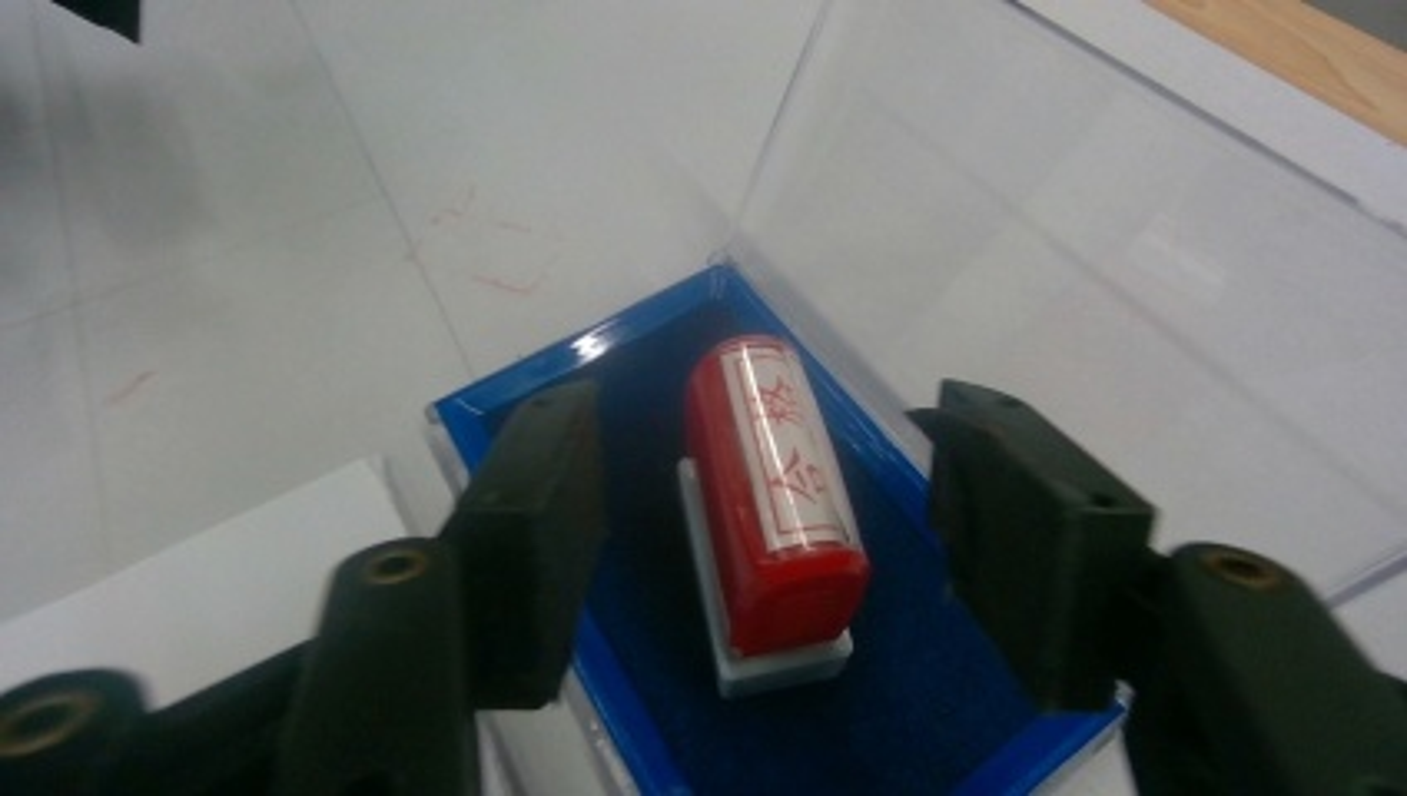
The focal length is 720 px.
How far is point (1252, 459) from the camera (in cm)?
17.3
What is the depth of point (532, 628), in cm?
7.4
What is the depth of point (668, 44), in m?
0.28
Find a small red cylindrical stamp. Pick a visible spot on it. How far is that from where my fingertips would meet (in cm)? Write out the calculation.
Where the fingertips would meet: at (759, 439), depth ≈ 11.2 cm
Small red cylindrical stamp: at (788, 555), depth ≈ 11.3 cm
Forward = object depth − fingertip depth = 11.3 − 11.2 = 0.1 cm
Right of the fingertips ≈ 0.5 cm
Down from the fingertips ≈ 1.8 cm
Total distance = √(forward² + right² + down²) = √(0.1² + 0.5² + 1.8²) = 1.9 cm
